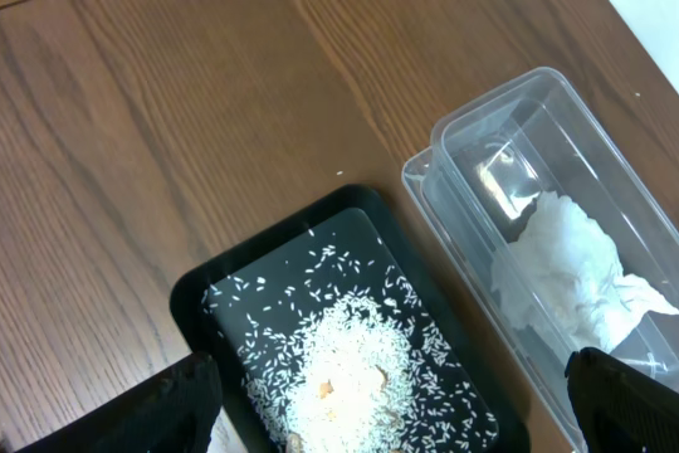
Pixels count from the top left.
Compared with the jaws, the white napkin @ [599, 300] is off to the right.
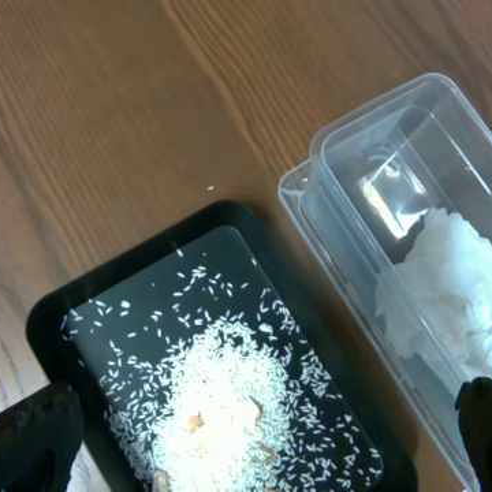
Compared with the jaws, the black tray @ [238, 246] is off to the left.
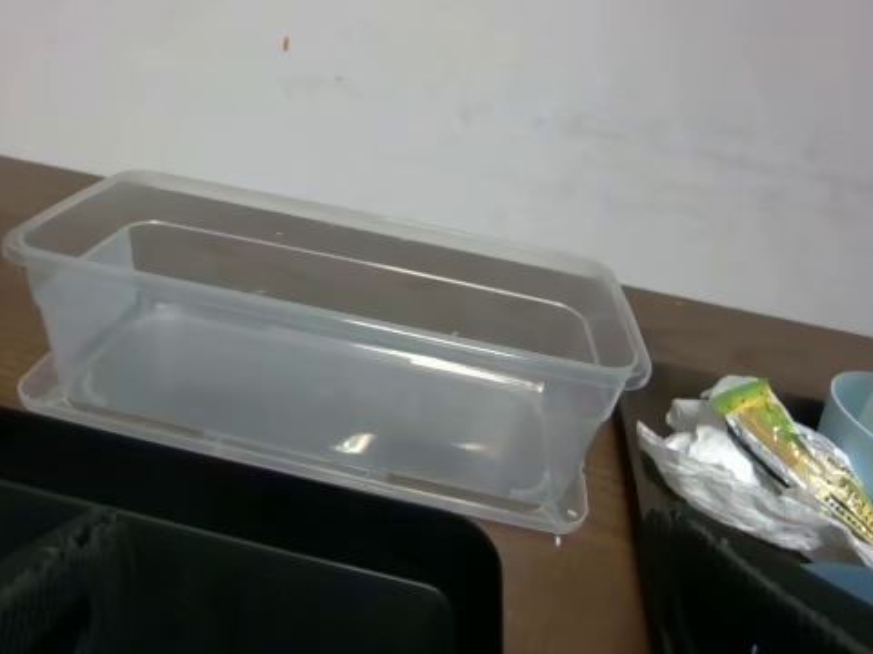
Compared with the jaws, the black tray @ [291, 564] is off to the left.
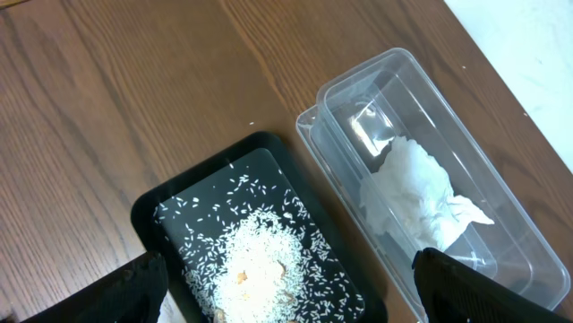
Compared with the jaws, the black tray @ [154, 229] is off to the left.
